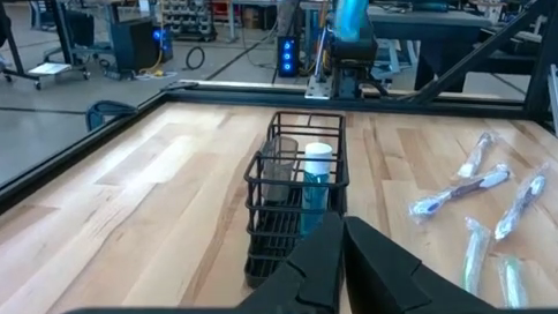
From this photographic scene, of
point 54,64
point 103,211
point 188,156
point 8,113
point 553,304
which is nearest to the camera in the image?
point 553,304

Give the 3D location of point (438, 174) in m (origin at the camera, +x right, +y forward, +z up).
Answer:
(0.215, 0.485, -0.024)

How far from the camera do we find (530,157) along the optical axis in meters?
0.532

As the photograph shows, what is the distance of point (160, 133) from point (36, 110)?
2.772 meters

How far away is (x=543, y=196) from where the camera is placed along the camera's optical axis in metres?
0.434

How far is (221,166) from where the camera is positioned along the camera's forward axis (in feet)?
1.651

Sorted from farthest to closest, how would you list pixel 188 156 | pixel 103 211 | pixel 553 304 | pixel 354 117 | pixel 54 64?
pixel 54 64 → pixel 354 117 → pixel 188 156 → pixel 103 211 → pixel 553 304

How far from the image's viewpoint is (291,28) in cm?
336.7

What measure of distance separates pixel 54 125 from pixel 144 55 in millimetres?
1275

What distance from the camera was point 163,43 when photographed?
372.3 cm

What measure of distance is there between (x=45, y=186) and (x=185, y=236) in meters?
0.192

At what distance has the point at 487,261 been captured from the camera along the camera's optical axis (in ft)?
1.077

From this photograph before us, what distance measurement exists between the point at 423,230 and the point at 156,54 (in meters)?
3.779

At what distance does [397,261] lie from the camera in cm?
7.3

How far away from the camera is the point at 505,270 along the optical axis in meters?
0.315

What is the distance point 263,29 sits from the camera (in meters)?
4.398

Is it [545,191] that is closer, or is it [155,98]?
[545,191]

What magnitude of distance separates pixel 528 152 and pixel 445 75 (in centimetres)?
22.6

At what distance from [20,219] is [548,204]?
57.9cm

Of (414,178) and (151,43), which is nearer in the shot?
(414,178)

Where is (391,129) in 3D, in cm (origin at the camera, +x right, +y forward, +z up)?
(19.4, 62.9, 4.6)

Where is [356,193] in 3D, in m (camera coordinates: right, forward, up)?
(0.095, 0.447, -0.044)
